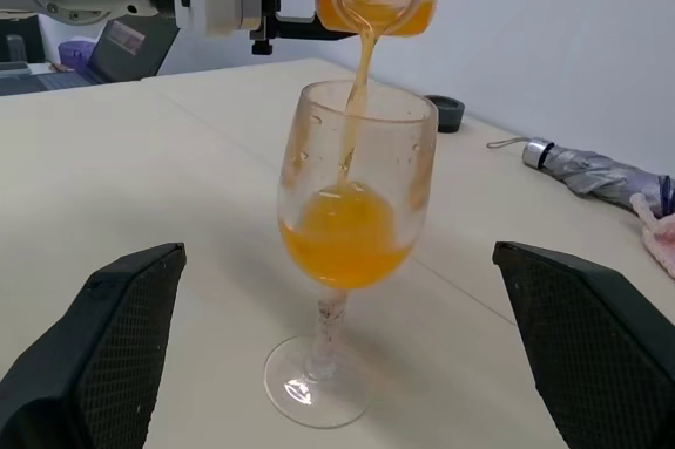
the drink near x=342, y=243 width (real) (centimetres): 5.1
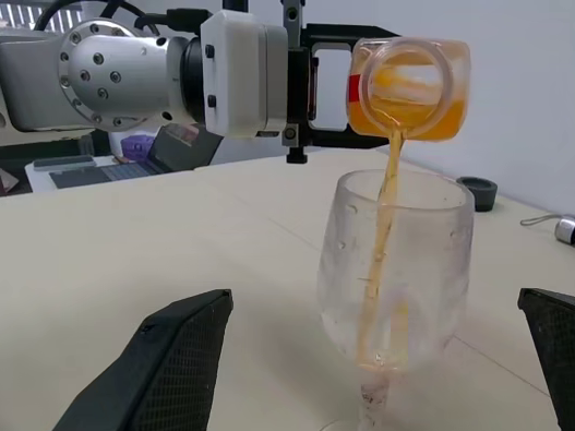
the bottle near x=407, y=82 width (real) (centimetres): 4.8
